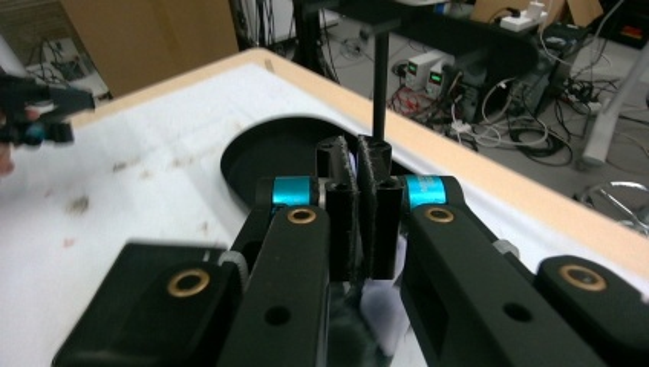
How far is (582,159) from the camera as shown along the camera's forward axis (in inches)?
48.33

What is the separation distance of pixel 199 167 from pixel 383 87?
24.5 cm

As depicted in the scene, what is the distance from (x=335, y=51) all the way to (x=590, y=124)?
1.549m

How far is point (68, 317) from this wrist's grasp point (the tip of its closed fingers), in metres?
0.298

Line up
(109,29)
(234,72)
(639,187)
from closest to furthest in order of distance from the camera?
(234,72) < (639,187) < (109,29)

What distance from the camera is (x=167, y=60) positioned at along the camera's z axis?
1.654 meters

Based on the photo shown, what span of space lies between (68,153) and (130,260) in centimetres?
25.0

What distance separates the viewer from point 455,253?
0.210 feet

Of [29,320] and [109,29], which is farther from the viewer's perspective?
[109,29]

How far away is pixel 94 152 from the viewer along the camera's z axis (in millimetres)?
443

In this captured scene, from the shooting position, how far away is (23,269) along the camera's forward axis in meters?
0.314

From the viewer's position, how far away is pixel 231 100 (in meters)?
0.525

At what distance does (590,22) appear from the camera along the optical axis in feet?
6.294

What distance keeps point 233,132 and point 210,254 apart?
21.2 centimetres

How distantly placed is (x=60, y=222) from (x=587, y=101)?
1930 mm

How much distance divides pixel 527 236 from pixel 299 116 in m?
0.284

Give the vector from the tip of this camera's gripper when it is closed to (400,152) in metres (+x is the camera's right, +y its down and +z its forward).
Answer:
(0.090, -0.047, 0.319)

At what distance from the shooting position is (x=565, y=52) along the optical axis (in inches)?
50.78

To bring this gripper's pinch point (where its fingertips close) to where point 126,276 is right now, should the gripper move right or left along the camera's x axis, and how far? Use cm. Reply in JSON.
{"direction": "left", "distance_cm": 18.1}

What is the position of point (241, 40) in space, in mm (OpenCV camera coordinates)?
(-521, -895, 2079)

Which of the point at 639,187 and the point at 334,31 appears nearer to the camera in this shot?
the point at 639,187

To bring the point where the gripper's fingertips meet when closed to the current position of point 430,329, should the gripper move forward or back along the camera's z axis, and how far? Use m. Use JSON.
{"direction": "back", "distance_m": 0.041}

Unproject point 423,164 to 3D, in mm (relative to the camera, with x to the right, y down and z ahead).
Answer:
(123, -23, 413)

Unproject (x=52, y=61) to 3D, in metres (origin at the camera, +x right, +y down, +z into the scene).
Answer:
(-1.781, -0.796, 2.167)

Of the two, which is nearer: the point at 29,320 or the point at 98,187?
the point at 29,320

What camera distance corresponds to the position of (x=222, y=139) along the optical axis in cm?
44.9

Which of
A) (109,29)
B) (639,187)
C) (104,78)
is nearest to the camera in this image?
(639,187)
